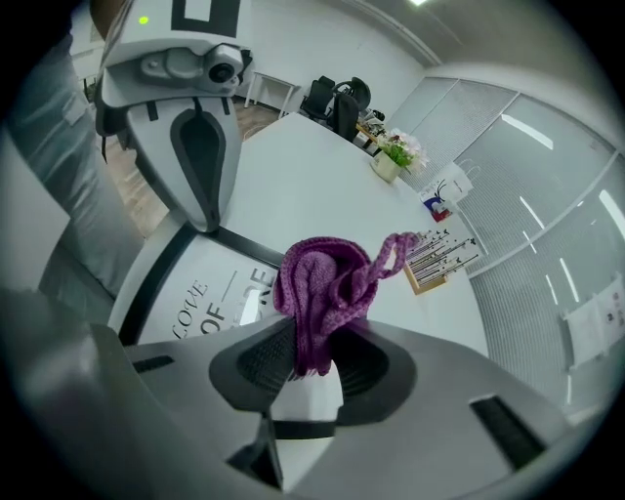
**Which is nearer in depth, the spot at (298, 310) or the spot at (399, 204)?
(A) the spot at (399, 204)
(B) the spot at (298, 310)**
(B)

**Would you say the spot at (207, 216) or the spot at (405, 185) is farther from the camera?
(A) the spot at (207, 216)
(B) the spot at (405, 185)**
(B)

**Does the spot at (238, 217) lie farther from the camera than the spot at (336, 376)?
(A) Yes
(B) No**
(A)

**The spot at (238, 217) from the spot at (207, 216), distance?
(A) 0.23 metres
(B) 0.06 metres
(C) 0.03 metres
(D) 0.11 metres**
(B)

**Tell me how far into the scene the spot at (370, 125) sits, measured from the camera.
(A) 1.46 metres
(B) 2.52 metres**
(A)

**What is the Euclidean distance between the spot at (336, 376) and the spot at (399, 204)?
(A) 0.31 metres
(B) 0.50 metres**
(B)

